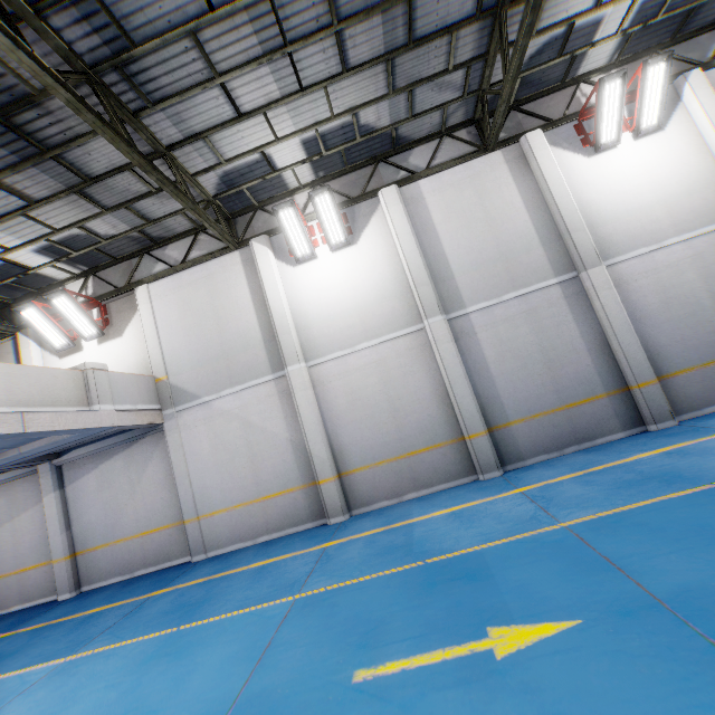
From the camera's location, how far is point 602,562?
3.84 m

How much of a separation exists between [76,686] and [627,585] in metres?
6.82

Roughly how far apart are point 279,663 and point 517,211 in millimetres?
10365

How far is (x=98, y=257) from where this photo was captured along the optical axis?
10789mm

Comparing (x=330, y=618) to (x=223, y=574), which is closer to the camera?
(x=330, y=618)

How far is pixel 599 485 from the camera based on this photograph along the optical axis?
5973 mm

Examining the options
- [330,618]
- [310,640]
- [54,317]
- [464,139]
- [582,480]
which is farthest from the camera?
[54,317]

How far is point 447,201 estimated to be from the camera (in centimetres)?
973

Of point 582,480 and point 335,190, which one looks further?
point 335,190

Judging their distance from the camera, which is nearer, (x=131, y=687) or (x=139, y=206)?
(x=131, y=687)

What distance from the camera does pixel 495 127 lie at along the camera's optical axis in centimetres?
884

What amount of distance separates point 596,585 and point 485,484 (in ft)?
15.5

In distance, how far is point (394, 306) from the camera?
31.4 feet

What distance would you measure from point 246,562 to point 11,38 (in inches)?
373

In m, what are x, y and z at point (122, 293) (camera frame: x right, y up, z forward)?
(-7.16, 1.96, 10.88)

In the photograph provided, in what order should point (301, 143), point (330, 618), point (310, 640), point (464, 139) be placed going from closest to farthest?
1. point (310, 640)
2. point (330, 618)
3. point (301, 143)
4. point (464, 139)

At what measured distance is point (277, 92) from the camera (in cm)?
748

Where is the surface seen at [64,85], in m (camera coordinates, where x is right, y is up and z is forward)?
(-4.33, 4.02, 5.28)

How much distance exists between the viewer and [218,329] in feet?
33.7

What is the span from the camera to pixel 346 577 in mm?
5520

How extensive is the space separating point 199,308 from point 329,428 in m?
5.17

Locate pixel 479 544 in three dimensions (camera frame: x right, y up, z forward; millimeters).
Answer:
(1775, -2715, 5188)

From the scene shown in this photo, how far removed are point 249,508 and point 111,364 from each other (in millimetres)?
6142
